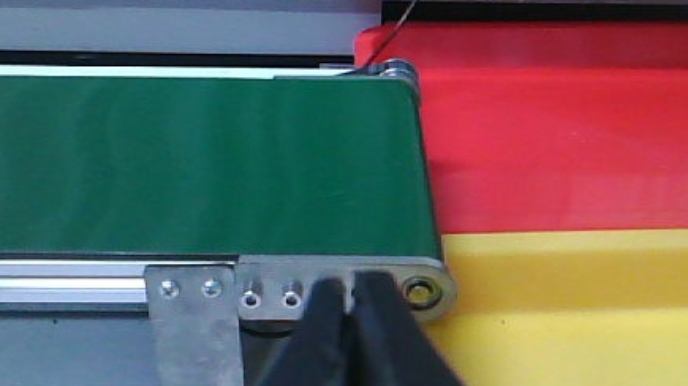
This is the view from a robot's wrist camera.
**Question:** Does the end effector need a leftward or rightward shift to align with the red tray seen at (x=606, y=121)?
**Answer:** Right

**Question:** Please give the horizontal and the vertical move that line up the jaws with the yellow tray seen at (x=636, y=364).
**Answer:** Right: 11.8 centimetres / down: 14.0 centimetres

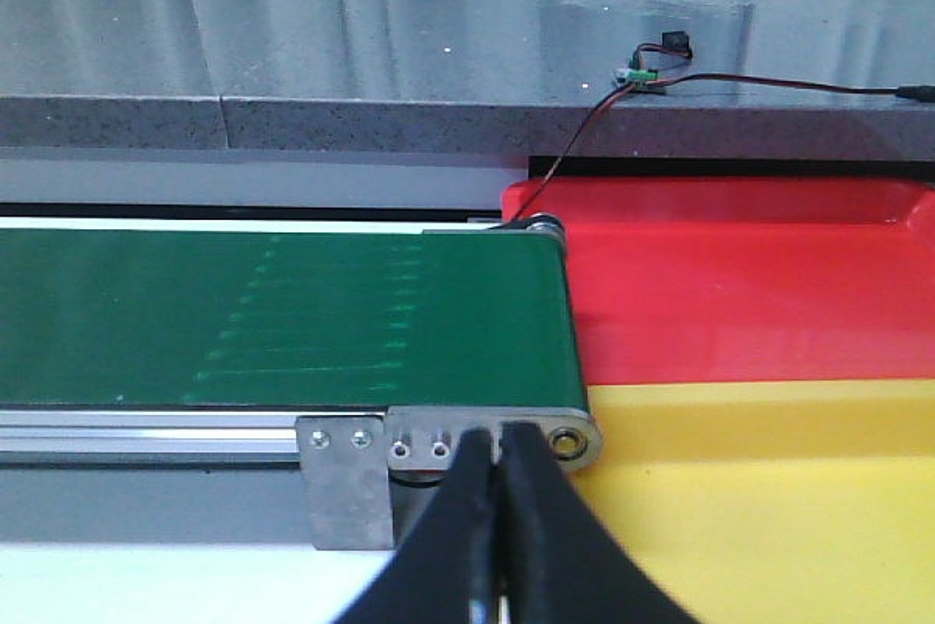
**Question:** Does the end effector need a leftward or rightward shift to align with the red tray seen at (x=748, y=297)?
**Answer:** Right

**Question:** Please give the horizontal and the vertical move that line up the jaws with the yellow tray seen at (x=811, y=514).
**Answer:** Right: 13.2 centimetres / down: 14.1 centimetres

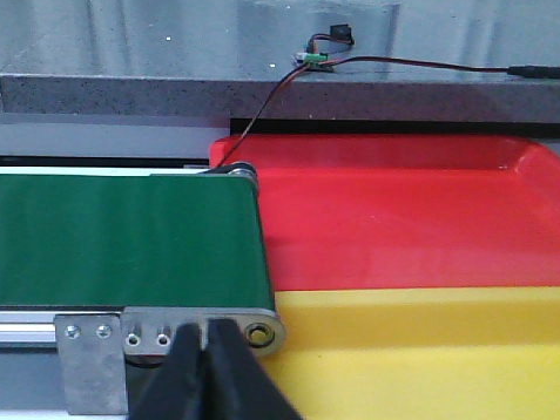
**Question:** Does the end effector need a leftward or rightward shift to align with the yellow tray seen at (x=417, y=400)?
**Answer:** Right

